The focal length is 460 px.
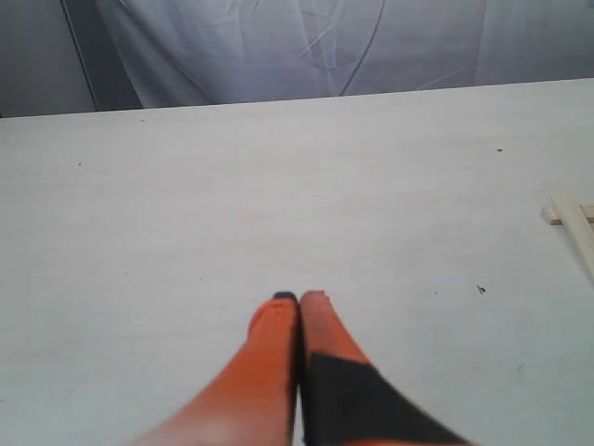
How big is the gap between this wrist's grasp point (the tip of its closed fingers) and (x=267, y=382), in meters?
0.04

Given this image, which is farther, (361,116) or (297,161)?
(361,116)

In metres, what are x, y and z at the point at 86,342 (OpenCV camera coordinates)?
(-0.147, 0.099, 0.326)

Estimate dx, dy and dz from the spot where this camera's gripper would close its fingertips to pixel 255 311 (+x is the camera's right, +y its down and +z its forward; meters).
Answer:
(-0.031, 0.050, 0.221)

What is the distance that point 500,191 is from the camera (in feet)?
1.48

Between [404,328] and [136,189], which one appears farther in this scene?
[136,189]

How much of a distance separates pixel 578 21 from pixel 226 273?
2.318 ft

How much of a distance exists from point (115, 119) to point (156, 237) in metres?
0.29

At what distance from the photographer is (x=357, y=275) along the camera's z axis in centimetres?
36.6

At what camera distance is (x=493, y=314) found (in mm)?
328

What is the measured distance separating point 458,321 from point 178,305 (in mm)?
206

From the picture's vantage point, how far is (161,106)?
0.93 metres

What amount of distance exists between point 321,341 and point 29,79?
0.85m

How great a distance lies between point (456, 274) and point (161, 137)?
393 mm

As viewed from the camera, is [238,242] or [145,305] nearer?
[145,305]

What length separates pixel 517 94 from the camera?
64.0cm

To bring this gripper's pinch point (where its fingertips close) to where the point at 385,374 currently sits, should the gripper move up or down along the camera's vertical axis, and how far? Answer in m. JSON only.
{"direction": "down", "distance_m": 0.078}

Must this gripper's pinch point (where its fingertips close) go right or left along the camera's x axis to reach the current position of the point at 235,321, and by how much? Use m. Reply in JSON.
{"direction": "left", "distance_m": 0.045}

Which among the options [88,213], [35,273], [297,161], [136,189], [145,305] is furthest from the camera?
[297,161]

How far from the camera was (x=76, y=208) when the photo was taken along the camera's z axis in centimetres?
46.0

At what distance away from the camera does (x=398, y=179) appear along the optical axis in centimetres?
47.7

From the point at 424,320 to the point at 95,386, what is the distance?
8.87 inches

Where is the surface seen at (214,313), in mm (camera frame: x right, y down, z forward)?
(-60, 83, 341)

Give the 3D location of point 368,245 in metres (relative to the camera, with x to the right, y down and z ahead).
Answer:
(0.063, 0.038, 0.394)

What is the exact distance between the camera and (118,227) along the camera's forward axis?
0.43 metres

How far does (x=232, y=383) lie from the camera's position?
75 millimetres

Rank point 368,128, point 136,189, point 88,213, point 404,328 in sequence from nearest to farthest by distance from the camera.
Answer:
point 404,328, point 88,213, point 136,189, point 368,128
